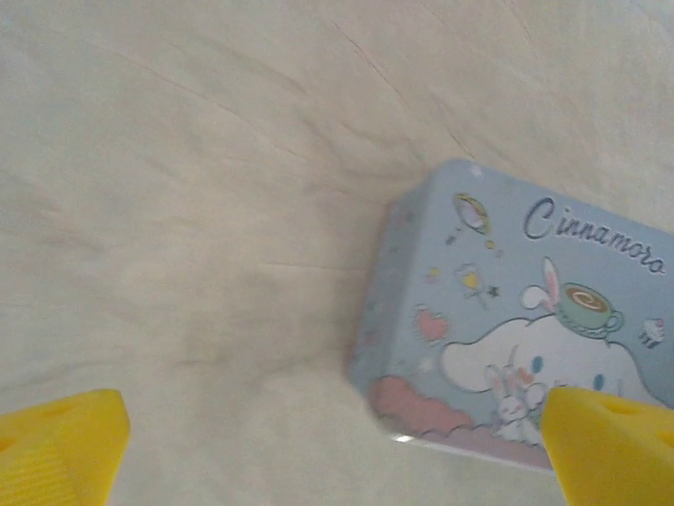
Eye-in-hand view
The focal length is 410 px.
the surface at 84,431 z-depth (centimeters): 7.9
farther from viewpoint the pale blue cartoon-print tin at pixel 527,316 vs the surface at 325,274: surface at 325,274
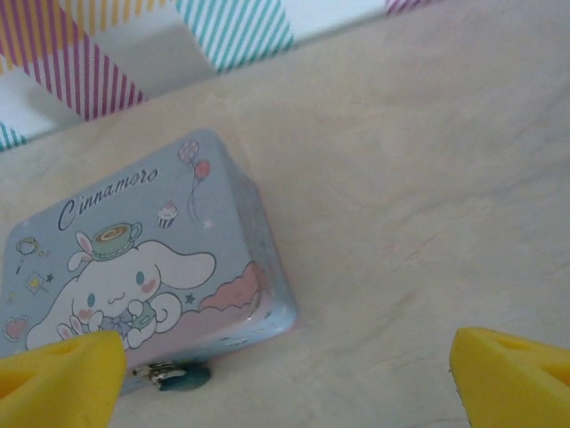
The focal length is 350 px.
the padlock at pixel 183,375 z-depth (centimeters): 21.7
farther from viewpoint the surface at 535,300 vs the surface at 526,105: surface at 526,105
